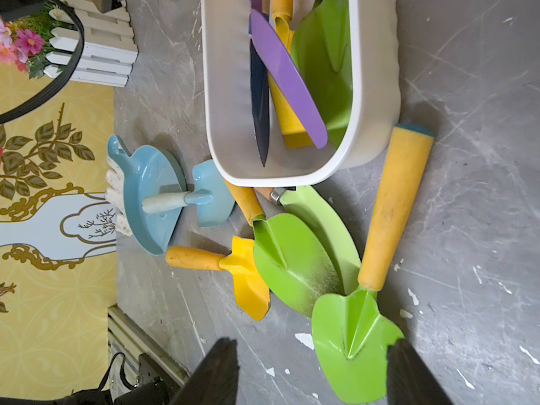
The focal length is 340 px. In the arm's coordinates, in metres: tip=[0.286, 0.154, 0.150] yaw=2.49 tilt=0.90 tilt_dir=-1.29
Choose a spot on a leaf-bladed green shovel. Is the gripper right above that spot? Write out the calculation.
Leaf-bladed green shovel: pixel (353, 336)
Spot straight below the gripper: (483, 262)
Gap right in the picture ≈ -0.077 m
Gap up in the picture ≈ -0.057 m
Picture right, in the arm's axes = (cos(yaw), sin(yaw)) = (cos(2.49), sin(2.49)) = (-0.795, 0.606)
Picture up, in the arm's axes = (-sin(yaw), cos(yaw)) = (-0.606, -0.795)
Move = gap right · picture right + gap up · picture up = -0.077 · (-0.795, 0.606) + (-0.057) · (-0.606, -0.795) = (0.096, -0.001) m
Target = tip + move = (0.286, 0.154) + (0.096, -0.001) = (0.382, 0.153) m
Distance to move = √(0.096² + (-0.001)²) = 0.096 m
Lined up (within 0.02 m)? 0.096 ≥ 0.02, so no
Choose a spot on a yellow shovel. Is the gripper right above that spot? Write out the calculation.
Yellow shovel: pixel (251, 289)
Spot straight below the gripper: (483, 262)
Gap right in the picture ≈ -0.221 m
Gap up in the picture ≈ -0.064 m
Picture right, in the arm's axes = (cos(yaw), sin(yaw)) = (cos(2.49), sin(2.49)) = (-0.795, 0.606)
Picture up, in the arm's axes = (-sin(yaw), cos(yaw)) = (-0.606, -0.795)
Move = gap right · picture right + gap up · picture up = -0.221 · (-0.795, 0.606) + (-0.064) · (-0.606, -0.795) = (0.214, -0.083) m
Target = tip + move = (0.286, 0.154) + (0.214, -0.083) = (0.500, 0.071) m
Distance to move = √(0.214² + (-0.083)²) = 0.230 m
Lined up (within 0.02 m)? 0.230 ≥ 0.02, so no
